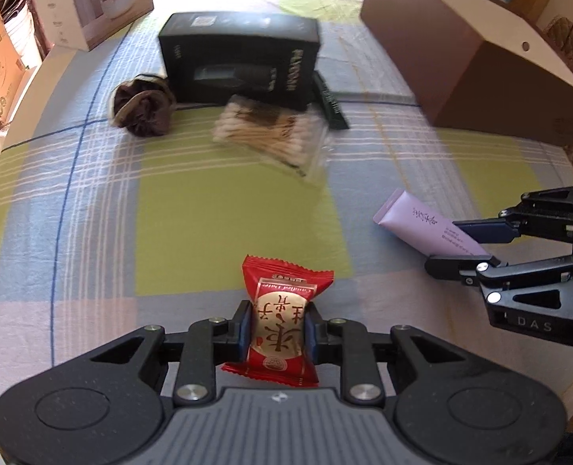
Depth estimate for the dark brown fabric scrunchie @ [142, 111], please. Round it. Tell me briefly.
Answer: In camera coordinates, the dark brown fabric scrunchie @ [142, 111] has a depth of 19 centimeters.
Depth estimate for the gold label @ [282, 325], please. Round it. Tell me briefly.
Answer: In camera coordinates, the gold label @ [282, 325] has a depth of 14 centimeters.
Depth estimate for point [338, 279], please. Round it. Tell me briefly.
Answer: In camera coordinates, point [338, 279] has a depth of 20 centimeters.
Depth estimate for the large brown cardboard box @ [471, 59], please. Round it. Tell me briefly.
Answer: In camera coordinates, the large brown cardboard box @ [471, 59] has a depth of 19 centimeters.
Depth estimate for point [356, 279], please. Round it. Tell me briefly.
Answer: In camera coordinates, point [356, 279] has a depth of 20 centimeters.
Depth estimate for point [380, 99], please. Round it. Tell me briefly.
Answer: In camera coordinates, point [380, 99] has a depth of 28 centimeters.
